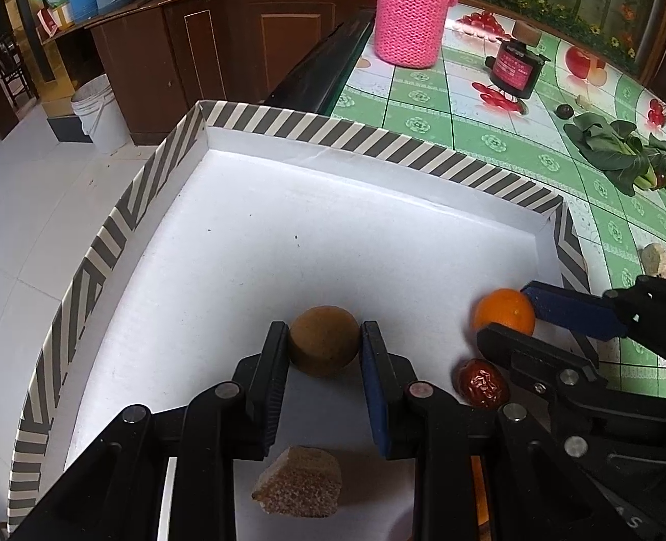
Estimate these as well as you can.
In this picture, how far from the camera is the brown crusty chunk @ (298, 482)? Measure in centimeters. 8.8 cm
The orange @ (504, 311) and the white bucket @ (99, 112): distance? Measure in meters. 1.747 m
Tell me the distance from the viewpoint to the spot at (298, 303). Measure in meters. 0.139 m
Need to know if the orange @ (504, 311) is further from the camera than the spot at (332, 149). No
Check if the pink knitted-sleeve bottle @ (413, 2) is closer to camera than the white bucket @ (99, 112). Yes
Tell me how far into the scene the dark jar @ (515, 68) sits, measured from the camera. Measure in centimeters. 25.6 cm
